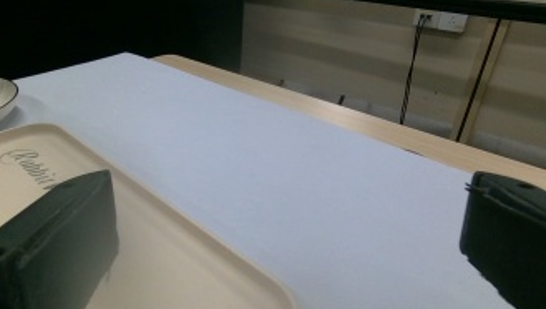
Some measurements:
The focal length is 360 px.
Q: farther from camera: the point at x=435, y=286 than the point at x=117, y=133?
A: no
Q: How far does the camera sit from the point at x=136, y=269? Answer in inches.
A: 9.5 inches
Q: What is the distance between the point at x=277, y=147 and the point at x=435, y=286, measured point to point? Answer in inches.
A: 8.2 inches
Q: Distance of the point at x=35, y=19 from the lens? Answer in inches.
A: 30.4 inches
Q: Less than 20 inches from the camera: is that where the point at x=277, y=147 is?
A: yes
